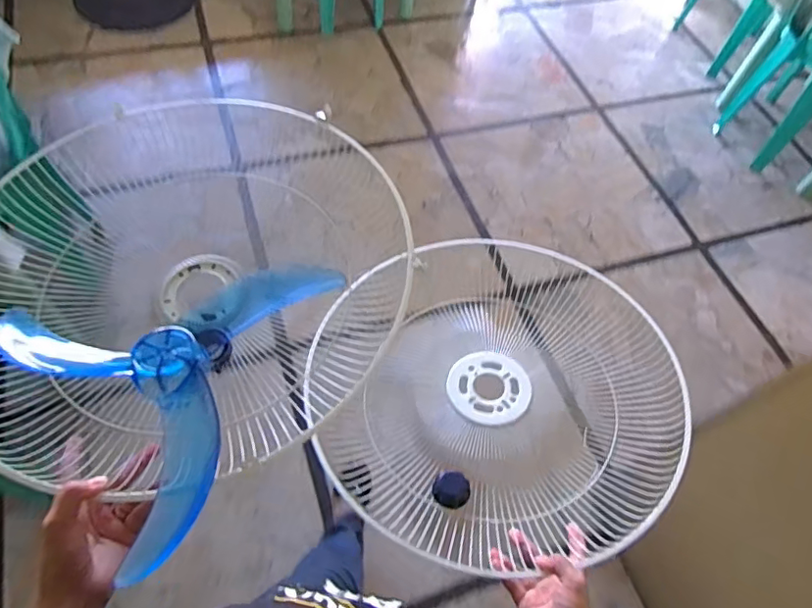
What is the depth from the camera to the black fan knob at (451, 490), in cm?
70.0
